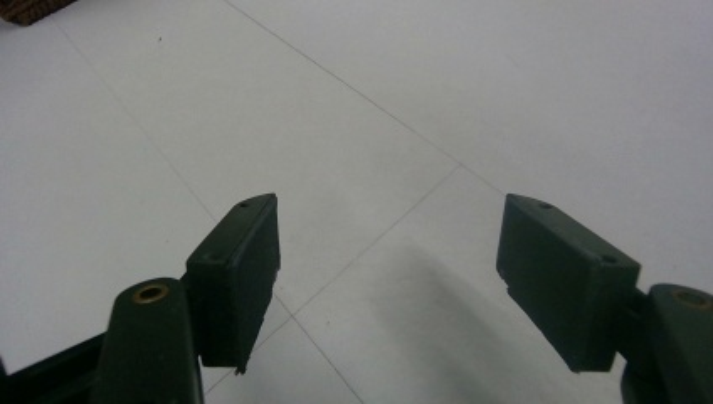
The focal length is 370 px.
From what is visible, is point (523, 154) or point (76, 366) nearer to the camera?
point (76, 366)

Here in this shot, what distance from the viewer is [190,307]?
0.222 feet

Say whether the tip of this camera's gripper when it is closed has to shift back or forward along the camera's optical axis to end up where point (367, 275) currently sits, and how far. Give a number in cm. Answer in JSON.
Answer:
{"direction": "forward", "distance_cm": 2.3}

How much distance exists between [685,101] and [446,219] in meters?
0.12

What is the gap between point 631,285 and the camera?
0.212ft

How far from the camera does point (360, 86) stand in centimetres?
18.5

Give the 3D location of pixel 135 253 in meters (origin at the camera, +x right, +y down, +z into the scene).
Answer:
(-0.092, 0.022, 0.151)

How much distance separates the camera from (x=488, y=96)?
0.566 feet

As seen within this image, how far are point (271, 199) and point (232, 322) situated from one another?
37 millimetres

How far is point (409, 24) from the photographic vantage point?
0.21 metres

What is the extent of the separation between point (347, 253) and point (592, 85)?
0.455 feet

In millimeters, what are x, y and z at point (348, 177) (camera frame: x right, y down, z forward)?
(-3, -10, 158)

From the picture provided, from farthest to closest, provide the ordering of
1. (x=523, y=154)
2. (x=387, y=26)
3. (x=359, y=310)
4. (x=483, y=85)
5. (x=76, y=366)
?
(x=387, y=26) → (x=483, y=85) → (x=523, y=154) → (x=359, y=310) → (x=76, y=366)

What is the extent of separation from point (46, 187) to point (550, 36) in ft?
0.86

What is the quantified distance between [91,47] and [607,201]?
29.5 centimetres

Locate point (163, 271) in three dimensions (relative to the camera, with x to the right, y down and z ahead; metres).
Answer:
(-0.077, 0.028, 0.145)

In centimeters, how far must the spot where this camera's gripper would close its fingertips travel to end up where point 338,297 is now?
3.8

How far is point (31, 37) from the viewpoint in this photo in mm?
242

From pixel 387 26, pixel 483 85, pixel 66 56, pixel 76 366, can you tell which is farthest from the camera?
pixel 66 56

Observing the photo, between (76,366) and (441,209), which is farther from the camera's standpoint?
(441,209)

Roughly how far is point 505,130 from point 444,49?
0.06m

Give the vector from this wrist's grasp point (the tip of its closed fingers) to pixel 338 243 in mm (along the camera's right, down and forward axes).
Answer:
(-15, 10, 31)

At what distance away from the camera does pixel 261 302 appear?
84 mm

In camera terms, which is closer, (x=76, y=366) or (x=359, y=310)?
(x=76, y=366)

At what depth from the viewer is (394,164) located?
0.521 feet

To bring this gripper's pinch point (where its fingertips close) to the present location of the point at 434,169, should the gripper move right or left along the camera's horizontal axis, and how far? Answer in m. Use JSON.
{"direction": "right", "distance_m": 0.025}

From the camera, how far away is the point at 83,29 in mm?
241
